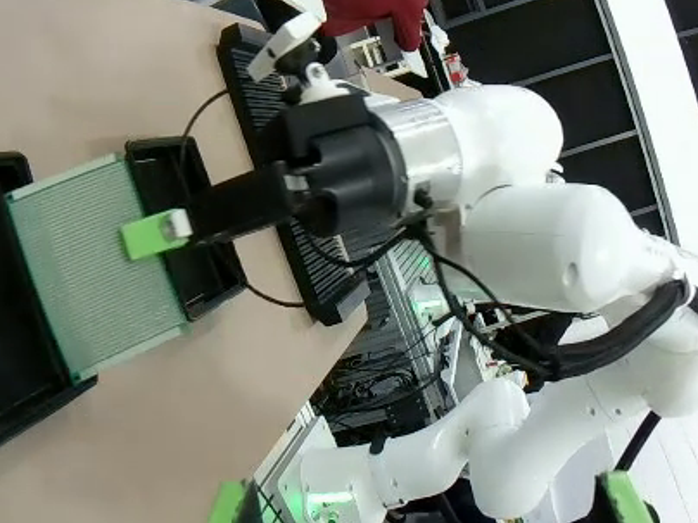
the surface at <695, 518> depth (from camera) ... 247.3 centimetres
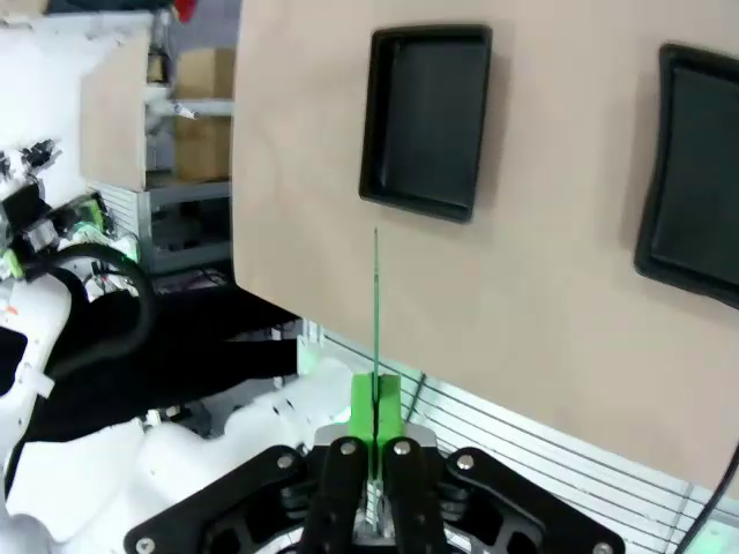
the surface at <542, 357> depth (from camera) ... 38.5 centimetres
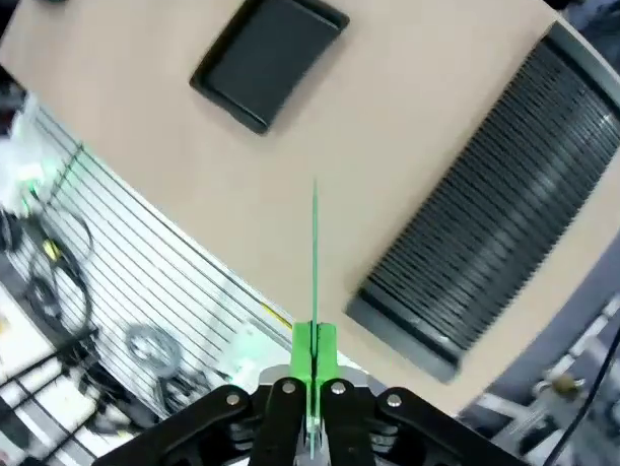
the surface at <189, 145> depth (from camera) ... 50.1 centimetres
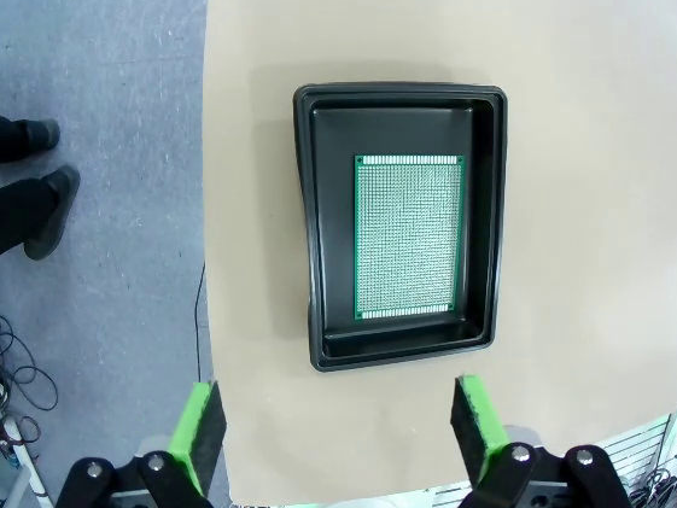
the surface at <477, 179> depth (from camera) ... 29.5 centimetres
